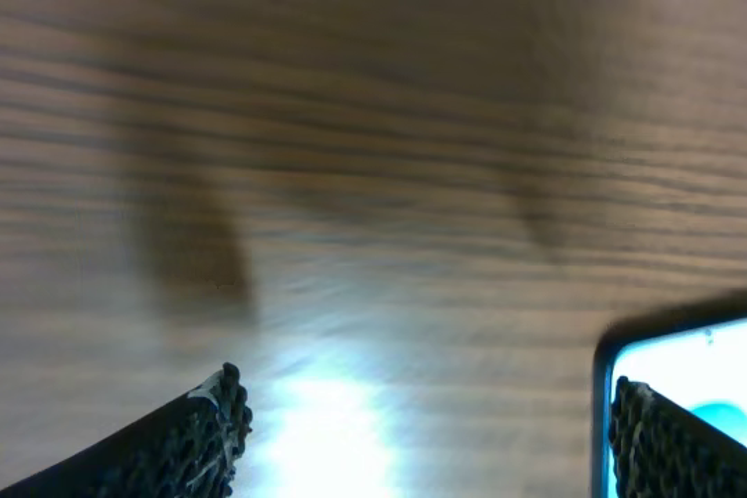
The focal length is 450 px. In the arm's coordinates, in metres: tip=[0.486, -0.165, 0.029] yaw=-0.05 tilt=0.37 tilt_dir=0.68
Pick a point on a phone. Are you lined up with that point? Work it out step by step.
Phone: pixel (720, 365)
Going straight down, the gripper lands at: (394, 341)
Offset right in the image ≈ 0.110 m
Offset up in the image ≈ -0.018 m
Image right, in the arm's axes = (cos(yaw), sin(yaw)) = (cos(-0.05), sin(-0.05)) = (0.999, -0.050)
Image up, in the arm's axes = (-sin(yaw), cos(yaw)) = (0.050, 0.999)
Move = offset right × image right + offset up × image up = 0.110 × (0.999, -0.050) + (-0.018) × (0.050, 0.999) = (0.109, -0.023) m
Goal = tip + move = (0.486, -0.165) + (0.109, -0.023) = (0.595, -0.188) m
Distance to move = √(0.109² + (-0.023)²) = 0.111 m
Lined up (within 0.02 m)? 0.111 ≥ 0.02, so no
